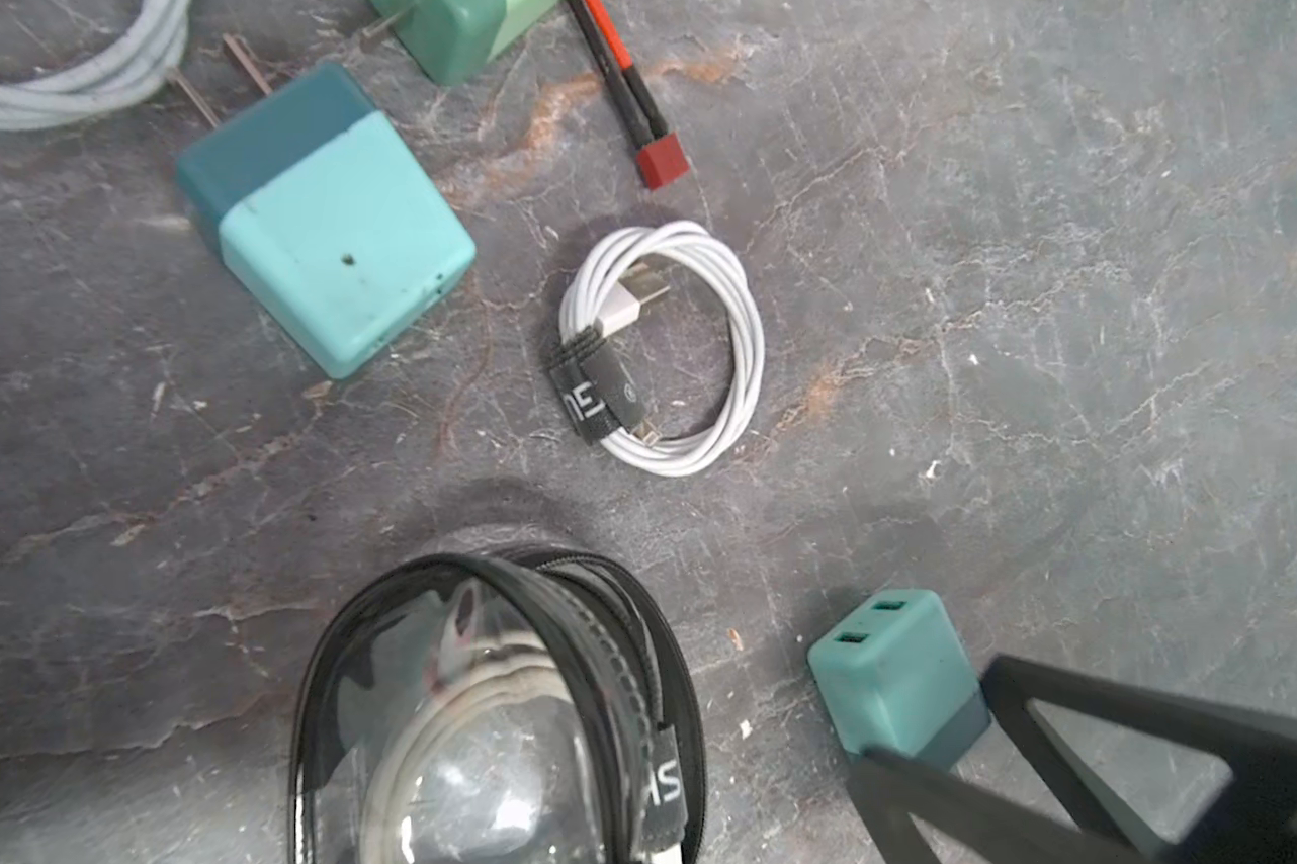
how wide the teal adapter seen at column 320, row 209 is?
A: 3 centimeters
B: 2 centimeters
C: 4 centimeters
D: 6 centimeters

C

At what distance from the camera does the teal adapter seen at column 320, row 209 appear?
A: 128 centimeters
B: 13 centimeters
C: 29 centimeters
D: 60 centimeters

B

